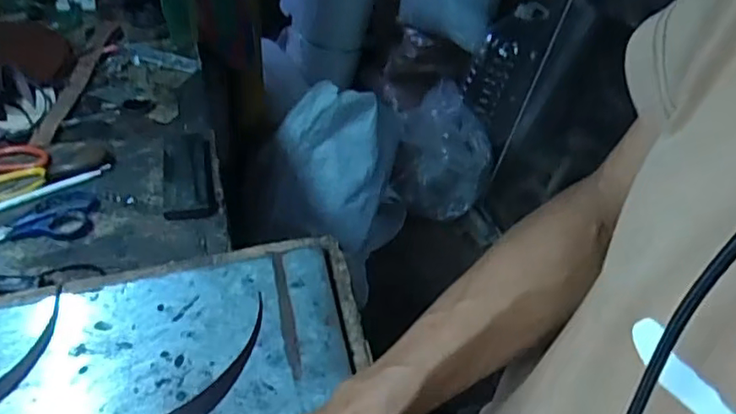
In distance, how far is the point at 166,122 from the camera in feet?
2.827

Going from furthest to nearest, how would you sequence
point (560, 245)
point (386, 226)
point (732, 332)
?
point (386, 226) → point (560, 245) → point (732, 332)

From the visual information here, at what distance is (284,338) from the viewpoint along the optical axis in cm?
55.0

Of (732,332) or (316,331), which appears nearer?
(732,332)

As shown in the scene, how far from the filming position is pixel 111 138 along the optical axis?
801mm

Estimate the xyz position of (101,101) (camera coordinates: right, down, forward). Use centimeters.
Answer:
(-39.1, -15.4, 88.8)

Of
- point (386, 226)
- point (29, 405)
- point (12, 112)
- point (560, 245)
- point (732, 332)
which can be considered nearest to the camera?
point (732, 332)

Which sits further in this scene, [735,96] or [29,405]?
[29,405]

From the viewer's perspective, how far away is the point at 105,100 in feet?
2.914

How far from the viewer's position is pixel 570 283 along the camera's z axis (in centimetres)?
40.3

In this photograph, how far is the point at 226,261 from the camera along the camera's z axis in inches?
23.95

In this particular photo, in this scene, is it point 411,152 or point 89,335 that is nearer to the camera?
point 89,335

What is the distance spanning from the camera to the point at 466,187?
1.759 meters

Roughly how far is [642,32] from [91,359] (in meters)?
0.503

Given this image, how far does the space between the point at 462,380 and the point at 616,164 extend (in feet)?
0.575

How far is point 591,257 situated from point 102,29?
34.54 inches

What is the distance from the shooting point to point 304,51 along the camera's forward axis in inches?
88.05

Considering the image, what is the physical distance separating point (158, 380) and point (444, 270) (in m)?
1.513

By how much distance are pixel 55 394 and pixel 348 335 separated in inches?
10.04

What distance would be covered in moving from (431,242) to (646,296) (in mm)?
1644

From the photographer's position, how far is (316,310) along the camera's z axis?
22.38 inches

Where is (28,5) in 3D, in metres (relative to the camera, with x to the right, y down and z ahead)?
(-0.592, -0.351, 1.054)

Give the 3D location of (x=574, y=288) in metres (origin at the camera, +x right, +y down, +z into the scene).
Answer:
(0.138, 0.055, 0.405)
